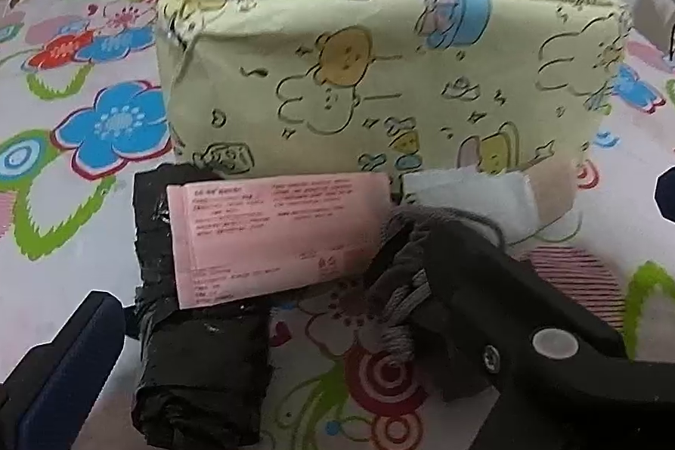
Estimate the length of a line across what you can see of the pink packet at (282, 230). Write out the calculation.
Real size ≈ 3.8 cm
Edge pixels: (277, 177), (288, 288)
Size in the image = √((288 − 277)² + (288 − 177)²) = 112 px
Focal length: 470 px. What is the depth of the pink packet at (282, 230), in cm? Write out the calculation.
Depth = focal length × real size ÷ size in the image = 470 × 3.8 ÷ 112 = 15.9 cm
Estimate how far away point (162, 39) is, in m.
0.14
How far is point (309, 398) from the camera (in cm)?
14.2
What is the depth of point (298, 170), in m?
0.18
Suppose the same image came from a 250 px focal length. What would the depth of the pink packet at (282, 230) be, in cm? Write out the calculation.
Depth = focal length × real size ÷ size in the image = 250 × 3.8 ÷ 112 = 8.5 cm
